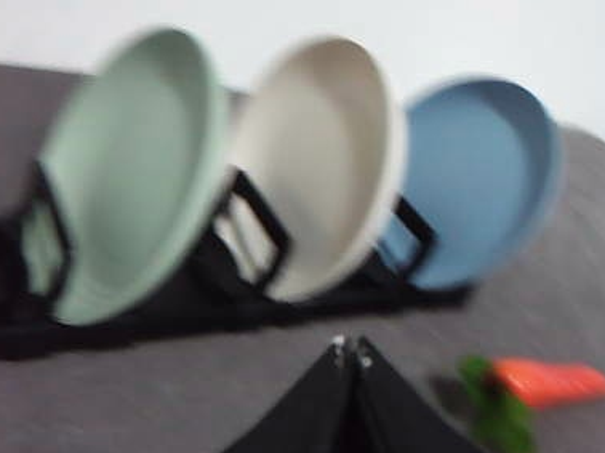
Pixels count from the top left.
1. Is the rack at x=4, y=309 more remote from the camera than the spot at pixel x=319, y=232? Yes or no?
no
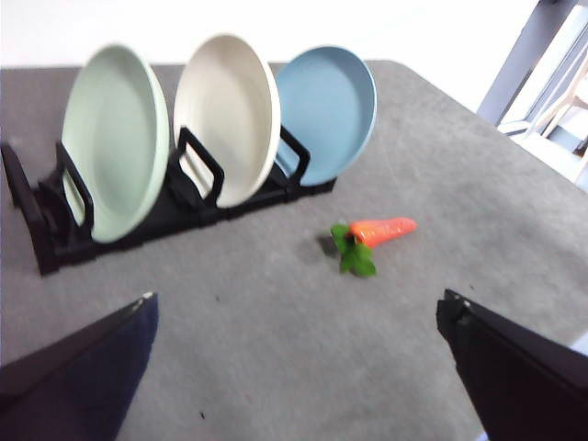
2. Is the rack at x=184, y=207 more remote from the camera than the spot at pixel x=488, y=230? Yes or no?
no
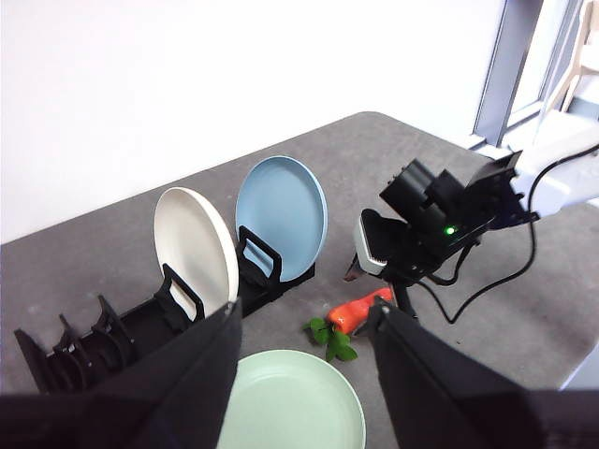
3. Is the carrot at x=360, y=311 more remote from the camera than the green plate at x=295, y=407? Yes or no?
yes
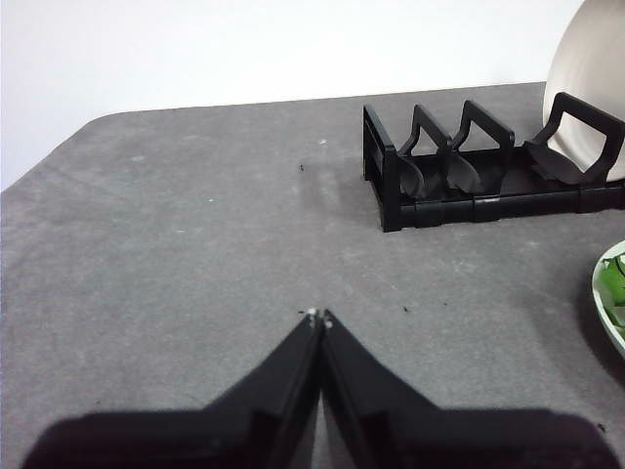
4. Is the spot at pixel x=276, y=301 more remote from the camera than the plate rack at x=459, y=187? Yes or no?
no
